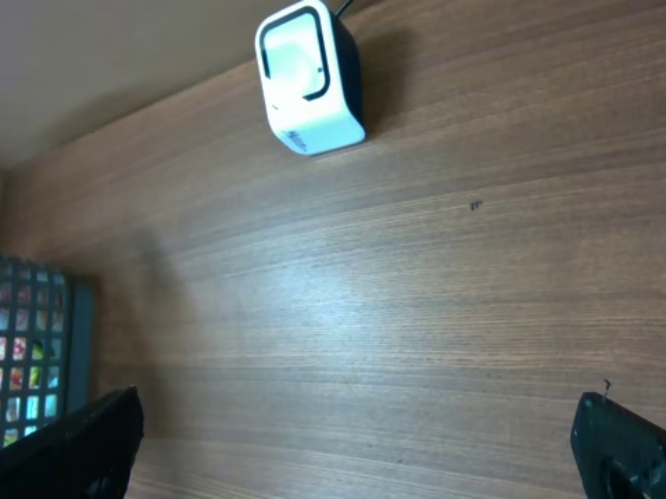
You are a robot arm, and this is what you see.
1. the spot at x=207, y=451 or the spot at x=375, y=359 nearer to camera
the spot at x=375, y=359
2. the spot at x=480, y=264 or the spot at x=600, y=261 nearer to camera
the spot at x=600, y=261
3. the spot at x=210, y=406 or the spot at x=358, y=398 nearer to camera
the spot at x=358, y=398
